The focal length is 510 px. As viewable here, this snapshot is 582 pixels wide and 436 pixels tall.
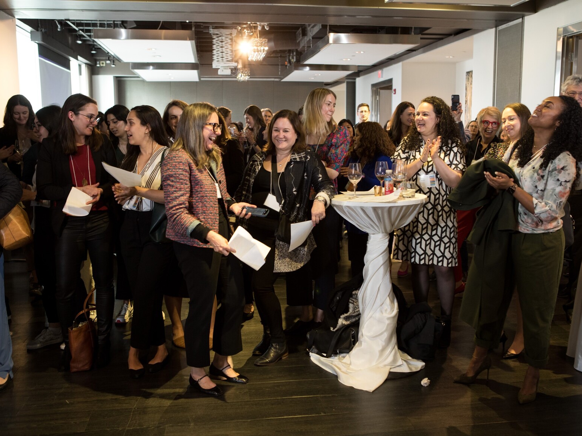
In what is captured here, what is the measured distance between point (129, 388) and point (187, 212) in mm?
1136

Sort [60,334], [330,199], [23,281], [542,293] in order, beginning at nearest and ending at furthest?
[542,293] → [330,199] → [60,334] → [23,281]

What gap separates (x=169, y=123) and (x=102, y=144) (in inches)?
34.7

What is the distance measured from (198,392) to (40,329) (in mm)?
1694

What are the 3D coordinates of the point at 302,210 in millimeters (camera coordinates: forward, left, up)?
(3075, -72, 45)

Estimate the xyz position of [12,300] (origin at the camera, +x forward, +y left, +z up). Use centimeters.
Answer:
(455, 248, -74)

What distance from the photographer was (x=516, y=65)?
686 centimetres

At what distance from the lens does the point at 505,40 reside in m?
7.13

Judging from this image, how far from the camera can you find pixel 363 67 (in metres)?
13.7

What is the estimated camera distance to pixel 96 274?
3.17 meters

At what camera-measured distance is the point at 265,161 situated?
3.15 m

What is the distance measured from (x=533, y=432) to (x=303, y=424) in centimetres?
109

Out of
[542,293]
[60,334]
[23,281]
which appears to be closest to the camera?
[542,293]

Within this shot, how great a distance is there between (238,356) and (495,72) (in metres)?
6.13

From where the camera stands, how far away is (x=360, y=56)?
10019 mm

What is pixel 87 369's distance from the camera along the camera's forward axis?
10.2 feet

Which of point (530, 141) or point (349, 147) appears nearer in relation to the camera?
point (530, 141)

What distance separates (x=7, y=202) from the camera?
2753 millimetres

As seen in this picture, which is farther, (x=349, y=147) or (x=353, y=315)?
(x=349, y=147)

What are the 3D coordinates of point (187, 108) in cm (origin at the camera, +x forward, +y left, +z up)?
(260, 53, 56)

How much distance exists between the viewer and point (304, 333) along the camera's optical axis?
3661 mm

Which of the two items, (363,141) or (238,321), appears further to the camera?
(363,141)

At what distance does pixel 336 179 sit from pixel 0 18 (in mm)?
5157
